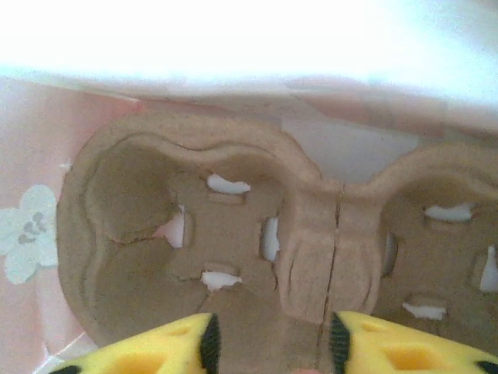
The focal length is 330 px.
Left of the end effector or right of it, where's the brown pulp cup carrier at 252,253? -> Left
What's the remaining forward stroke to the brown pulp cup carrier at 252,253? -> 7.7 centimeters
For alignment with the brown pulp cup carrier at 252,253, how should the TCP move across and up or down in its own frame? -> Left by 1.1 centimeters and down by 2.6 centimeters
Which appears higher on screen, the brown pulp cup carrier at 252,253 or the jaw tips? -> The brown pulp cup carrier at 252,253
